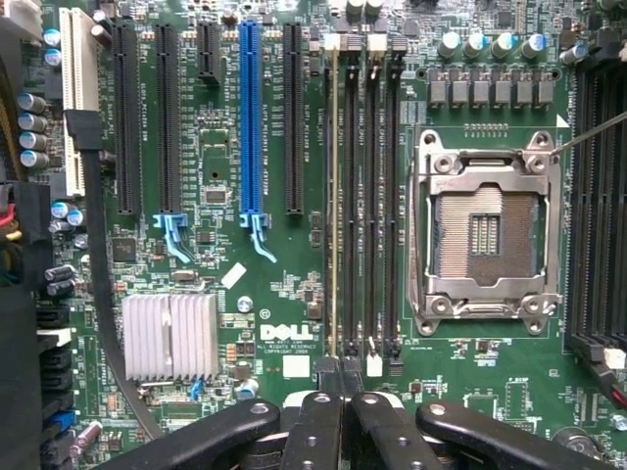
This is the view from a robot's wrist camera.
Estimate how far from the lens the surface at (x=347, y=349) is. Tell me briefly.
In this image, the depth of the surface at (x=347, y=349) is roughly 19.1 centimeters.
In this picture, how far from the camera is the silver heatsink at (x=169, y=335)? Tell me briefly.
The camera sees the silver heatsink at (x=169, y=335) at a depth of 19.0 centimeters.
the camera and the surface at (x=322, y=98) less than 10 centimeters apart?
no
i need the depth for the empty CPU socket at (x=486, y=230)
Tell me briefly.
The empty CPU socket at (x=486, y=230) is at a depth of 19.2 centimeters.
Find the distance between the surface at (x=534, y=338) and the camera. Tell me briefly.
The surface at (x=534, y=338) lies at roughly 19.8 centimeters from the camera.
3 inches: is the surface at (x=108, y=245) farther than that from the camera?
yes
